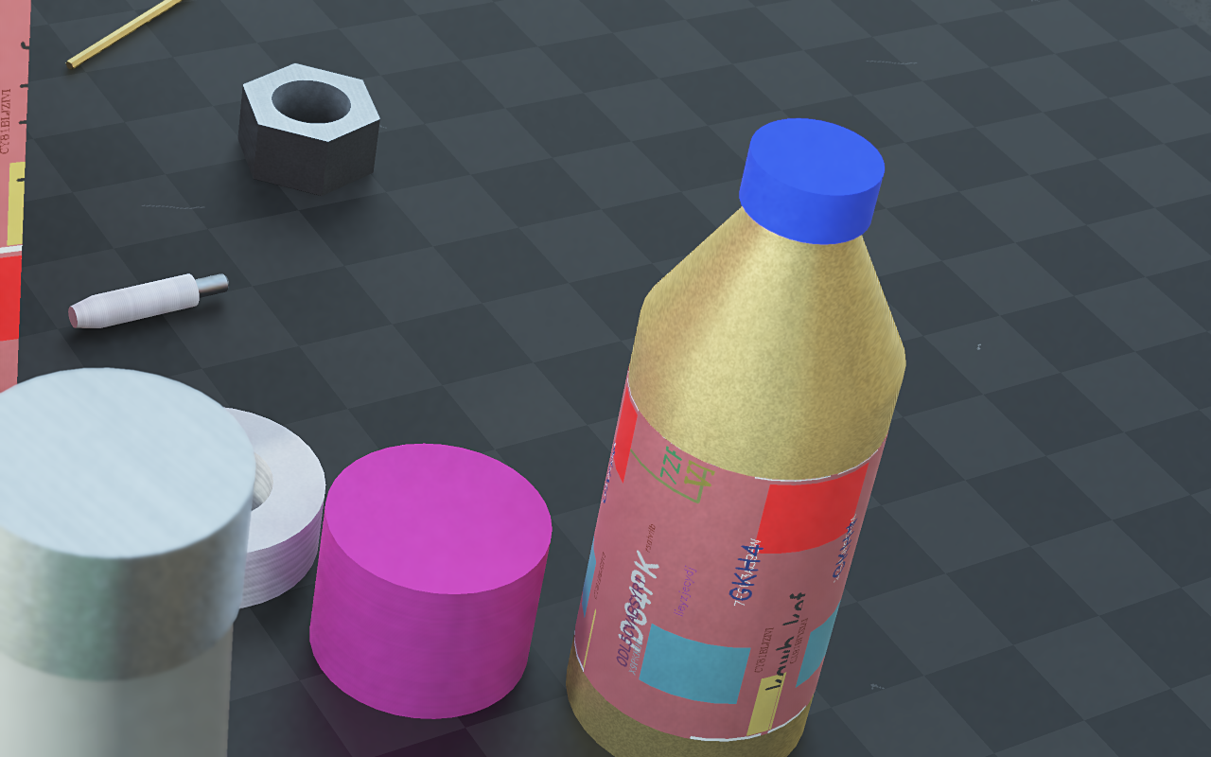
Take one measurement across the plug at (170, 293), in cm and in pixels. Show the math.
Real span ~ 4.9 cm
Edge pixels: (69, 317), (228, 281)
Span in pixels = sqrt((228 - 69)**2 + (317 - 281)**2) = 163 px
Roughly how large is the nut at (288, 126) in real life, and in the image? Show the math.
Real span ~ 4.3 cm
Edge pixels: (240, 120), (377, 138)
Span in pixels = sqrt((377 - 240)**2 + (138 - 120)**2) = 138 px
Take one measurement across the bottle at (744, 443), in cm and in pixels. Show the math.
Real span ~ 6.1 cm
Edge pixels: (618, 417), (876, 472)
Span in pixels = sqrt((876 - 618)**2 + (472 - 417)**2) = 264 px
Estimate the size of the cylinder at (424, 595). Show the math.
Real span ~ 6.9 cm
Edge pixels: (405, 715), (450, 446)
Span in pixels = sqrt((450 - 405)**2 + (715 - 446)**2) = 273 px
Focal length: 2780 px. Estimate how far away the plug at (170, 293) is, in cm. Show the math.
Depth = focal length * real span / span in pixels = 2780 * 4.9 / 163 = 83.6 cm
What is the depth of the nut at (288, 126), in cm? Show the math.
Depth = focal length * real span / span in pixels = 2780 * 4.3 / 138 = 86.6 cm
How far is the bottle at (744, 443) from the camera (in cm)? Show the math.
Depth = focal length * real span / span in pixels = 2780 * 6.1 / 264 = 64.2 cm
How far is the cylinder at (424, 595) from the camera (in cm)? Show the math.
Depth = focal length * real span / span in pixels = 2780 * 6.9 / 273 = 70.3 cm
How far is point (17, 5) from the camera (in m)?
0.584
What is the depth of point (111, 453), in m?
0.285
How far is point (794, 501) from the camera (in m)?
0.629
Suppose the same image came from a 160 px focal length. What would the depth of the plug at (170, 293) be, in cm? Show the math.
Depth = focal length * real span / span in pixels = 160 * 4.9 / 163 = 4.8 cm
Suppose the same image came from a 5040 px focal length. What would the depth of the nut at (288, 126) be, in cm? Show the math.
Depth = focal length * real span / span in pixels = 5040 * 4.3 / 138 = 157.0 cm
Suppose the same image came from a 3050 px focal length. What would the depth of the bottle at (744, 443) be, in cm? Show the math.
Depth = focal length * real span / span in pixels = 3050 * 6.1 / 264 = 70.5 cm
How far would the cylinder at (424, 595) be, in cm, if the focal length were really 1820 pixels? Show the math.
Depth = focal length * real span / span in pixels = 1820 * 6.9 / 273 = 46.0 cm
